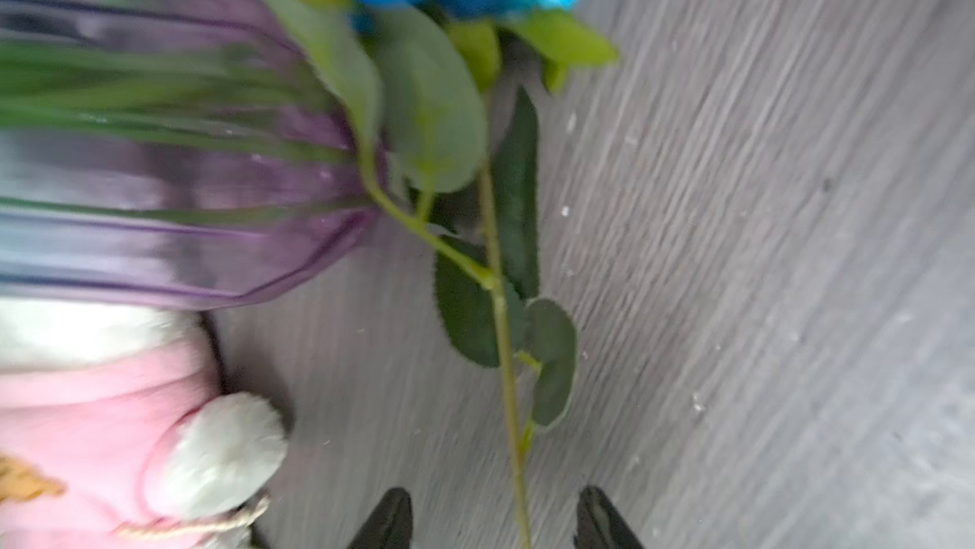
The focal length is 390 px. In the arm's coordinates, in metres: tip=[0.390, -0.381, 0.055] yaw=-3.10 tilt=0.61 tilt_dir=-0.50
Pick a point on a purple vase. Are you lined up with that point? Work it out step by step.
Purple vase: at (161, 215)
Where the gripper would land, going straight down: (543, 441)
Error right in the picture ~ -0.069 m
Error up in the picture ~ 0.067 m
Picture right, in the arm's axes = (cos(yaw), sin(yaw)) = (cos(-3.10), sin(-3.10)) = (-0.999, -0.042)
Picture up, in the arm's axes = (-sin(yaw), cos(yaw)) = (0.042, -0.999)
Move = error right * picture right + error up * picture up = -0.069 * (-0.999, -0.042) + 0.067 * (0.042, -0.999) = (0.072, -0.064) m
New position = tip + move = (0.390, -0.381) + (0.072, -0.064) = (0.462, -0.445) m
Distance to move = sqrt(0.072**2 + (-0.064)**2) = 0.096 m
Lined up (within 0.02 m)? 0.096 >= 0.02, so no
